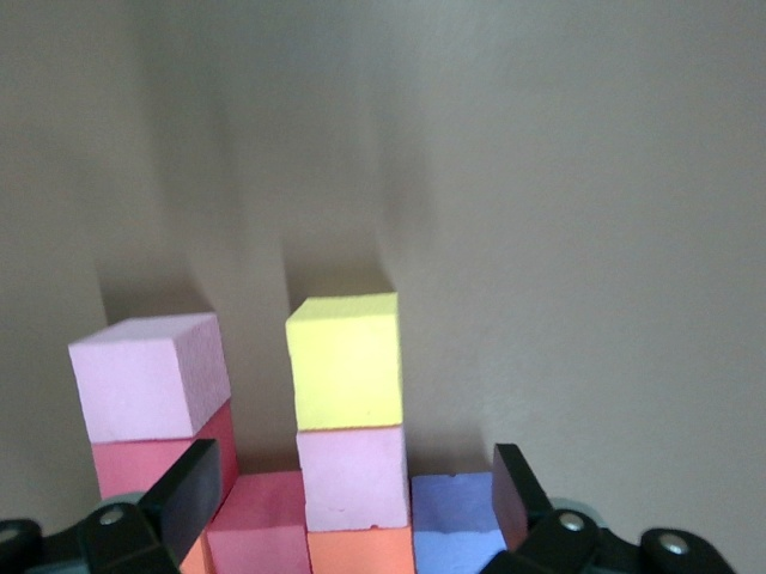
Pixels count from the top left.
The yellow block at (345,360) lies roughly 87 mm from the fingertips.
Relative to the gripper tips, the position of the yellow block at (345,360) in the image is higher.
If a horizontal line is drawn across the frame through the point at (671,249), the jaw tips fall below it.
